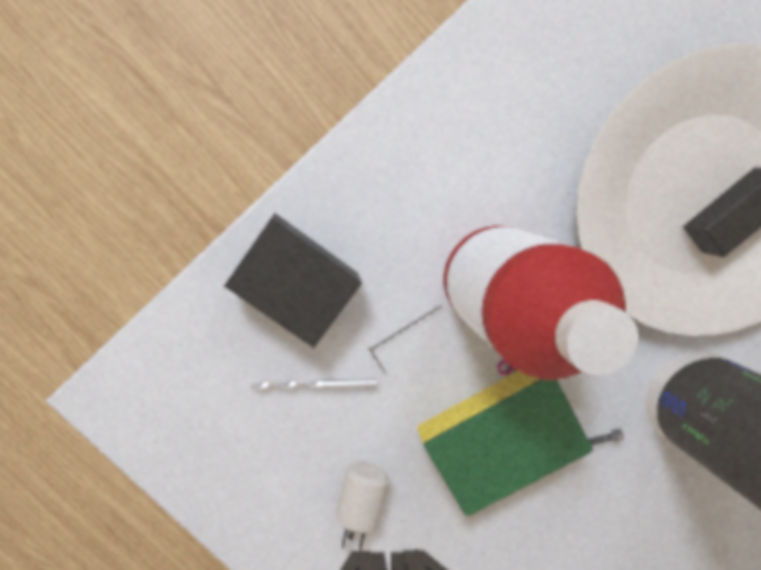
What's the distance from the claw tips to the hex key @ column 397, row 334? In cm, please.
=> 33.7 cm
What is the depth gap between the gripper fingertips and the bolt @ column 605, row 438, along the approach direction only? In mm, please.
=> 325 mm
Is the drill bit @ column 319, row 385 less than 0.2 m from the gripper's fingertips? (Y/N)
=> N
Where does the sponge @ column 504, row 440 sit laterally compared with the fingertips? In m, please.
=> 0.114 m to the right
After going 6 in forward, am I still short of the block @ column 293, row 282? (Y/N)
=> Y
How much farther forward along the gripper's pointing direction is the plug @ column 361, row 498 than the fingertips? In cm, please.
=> 29.7 cm
